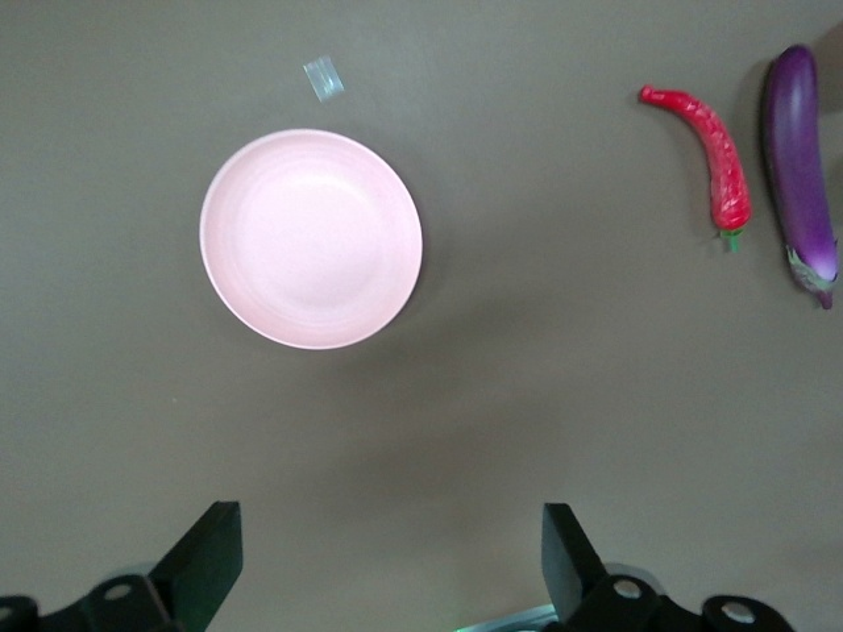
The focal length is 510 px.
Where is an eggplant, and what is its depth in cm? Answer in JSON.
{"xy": [801, 166], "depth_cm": 45.3}
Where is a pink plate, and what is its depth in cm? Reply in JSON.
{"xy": [311, 236], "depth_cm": 47.1}
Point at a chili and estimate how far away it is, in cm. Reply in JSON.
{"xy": [711, 152], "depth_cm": 46.2}
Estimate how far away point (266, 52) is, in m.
0.43
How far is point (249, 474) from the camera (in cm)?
55.1
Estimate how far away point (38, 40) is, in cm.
42.3
